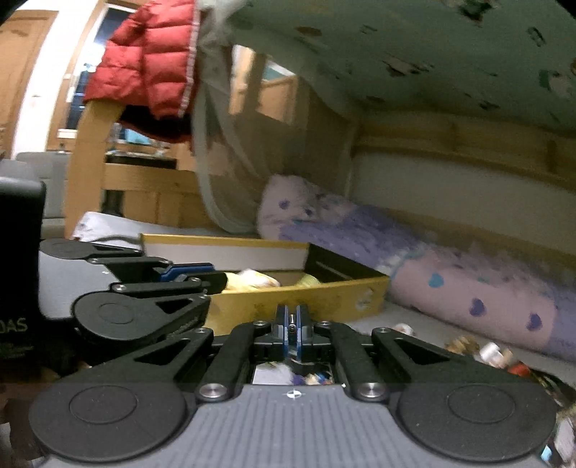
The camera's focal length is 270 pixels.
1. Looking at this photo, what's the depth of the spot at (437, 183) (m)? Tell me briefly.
1.364 metres from the camera.
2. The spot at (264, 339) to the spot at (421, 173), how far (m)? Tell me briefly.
1.596 metres
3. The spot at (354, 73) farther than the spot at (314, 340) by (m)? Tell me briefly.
Something like 0.982 metres.
